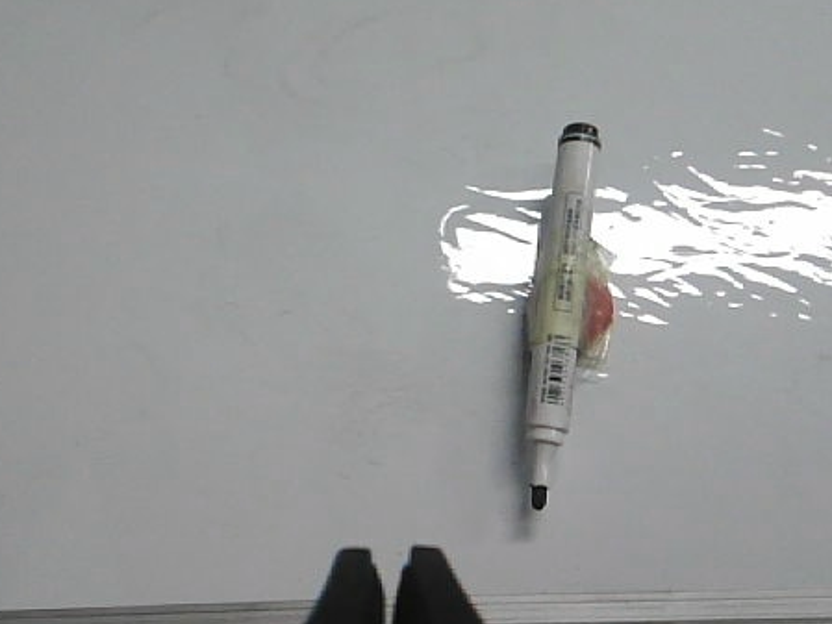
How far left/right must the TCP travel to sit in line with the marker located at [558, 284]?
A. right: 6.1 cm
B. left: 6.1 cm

A. right: 6.1 cm

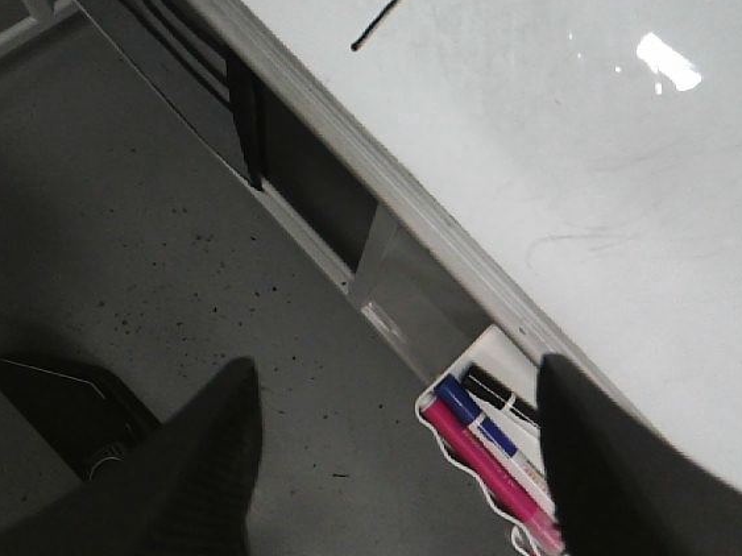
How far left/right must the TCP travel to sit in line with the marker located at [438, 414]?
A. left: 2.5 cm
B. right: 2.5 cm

B. right: 2.5 cm

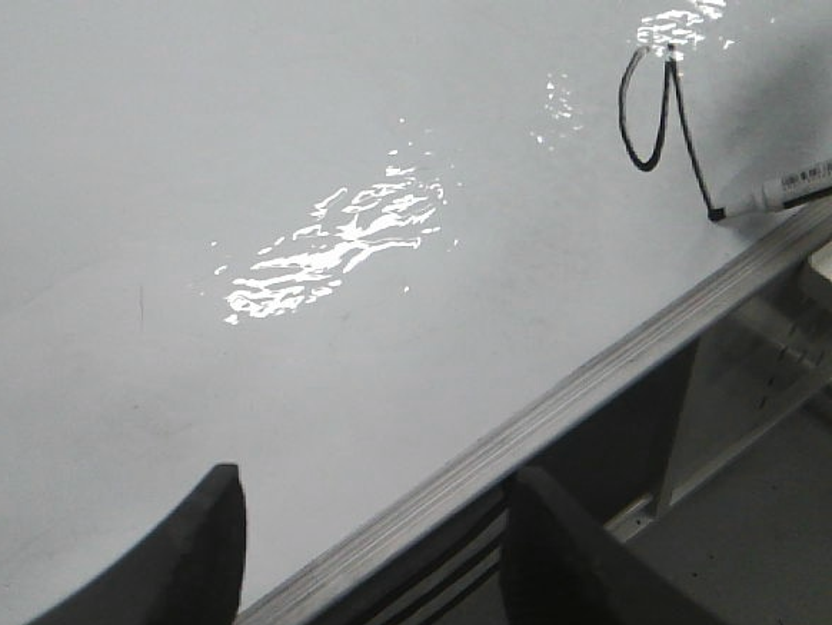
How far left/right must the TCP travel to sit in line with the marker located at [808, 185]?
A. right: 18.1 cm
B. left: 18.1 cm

A. right: 18.1 cm

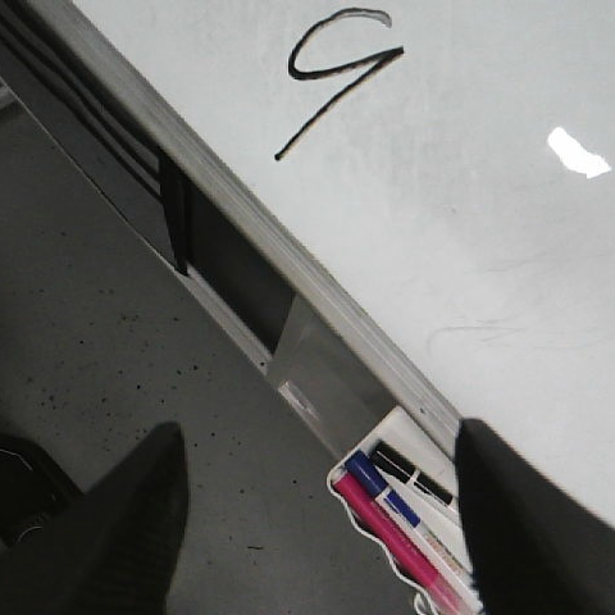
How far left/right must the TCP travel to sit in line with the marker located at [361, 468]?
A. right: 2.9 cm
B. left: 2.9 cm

A. right: 2.9 cm

